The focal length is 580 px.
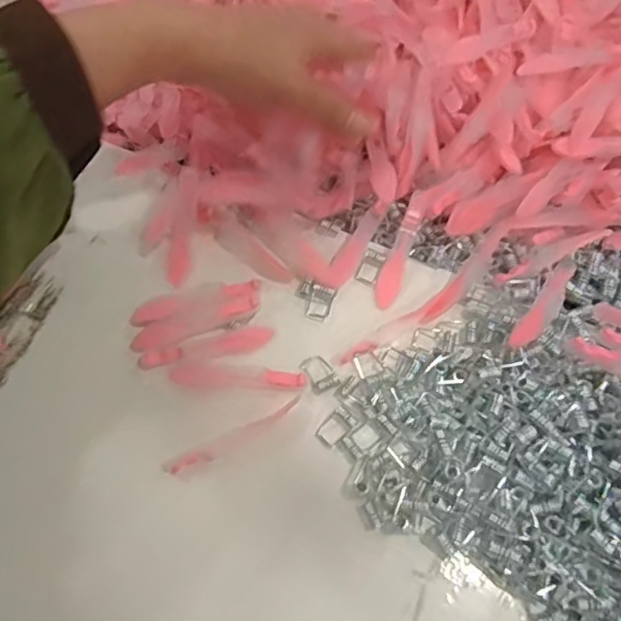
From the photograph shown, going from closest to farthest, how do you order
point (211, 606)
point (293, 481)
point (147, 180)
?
point (211, 606) < point (293, 481) < point (147, 180)

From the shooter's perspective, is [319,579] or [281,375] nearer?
[319,579]

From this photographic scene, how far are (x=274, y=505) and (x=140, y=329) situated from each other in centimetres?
12.9

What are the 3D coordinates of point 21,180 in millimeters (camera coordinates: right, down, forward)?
(-137, -61, 261)

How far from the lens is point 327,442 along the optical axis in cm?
32.3

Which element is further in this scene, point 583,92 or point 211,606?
point 583,92

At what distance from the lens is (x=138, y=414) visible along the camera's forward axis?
1.055ft

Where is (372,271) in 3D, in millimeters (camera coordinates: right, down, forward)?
(37, -25, 378)

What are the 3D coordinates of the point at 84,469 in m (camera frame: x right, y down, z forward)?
(-0.124, 0.086, 0.306)

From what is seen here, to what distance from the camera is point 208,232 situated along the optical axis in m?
0.38

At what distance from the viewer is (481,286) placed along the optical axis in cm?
37.2

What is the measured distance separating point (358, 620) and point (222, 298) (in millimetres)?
186

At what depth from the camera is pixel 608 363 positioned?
329 millimetres

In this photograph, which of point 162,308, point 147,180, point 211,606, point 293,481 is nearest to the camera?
point 211,606

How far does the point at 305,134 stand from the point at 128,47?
11.8cm

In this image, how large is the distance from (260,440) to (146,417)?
0.216ft

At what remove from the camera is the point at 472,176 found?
15.28 inches

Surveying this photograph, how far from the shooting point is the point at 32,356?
0.33 meters

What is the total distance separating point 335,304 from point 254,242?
0.223 ft

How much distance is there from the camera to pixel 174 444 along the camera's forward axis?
1.036ft

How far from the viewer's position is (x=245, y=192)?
14.66 inches

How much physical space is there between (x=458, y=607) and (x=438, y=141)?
0.913 feet

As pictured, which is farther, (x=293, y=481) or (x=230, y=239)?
(x=230, y=239)
